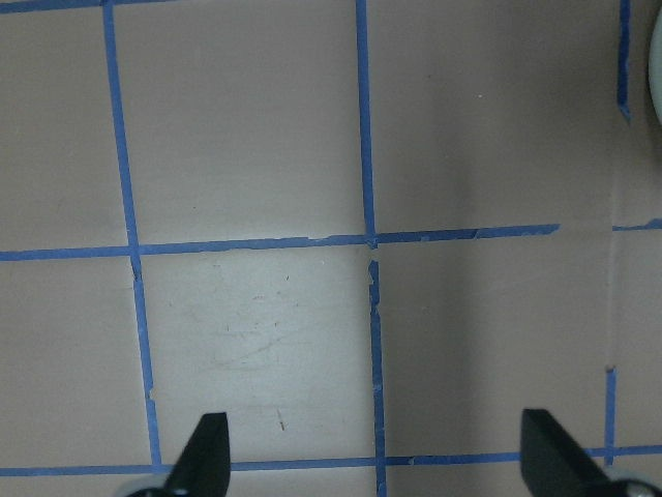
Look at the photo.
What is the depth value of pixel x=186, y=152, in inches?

Around 18.5 in.

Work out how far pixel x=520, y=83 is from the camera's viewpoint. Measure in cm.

Around 45.4 cm.

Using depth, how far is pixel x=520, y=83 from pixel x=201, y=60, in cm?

Around 30.5 cm.

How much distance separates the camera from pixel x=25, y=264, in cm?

Around 49.0 cm.

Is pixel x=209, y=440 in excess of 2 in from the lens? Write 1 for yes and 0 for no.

1

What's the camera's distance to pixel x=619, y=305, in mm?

Around 482 mm.

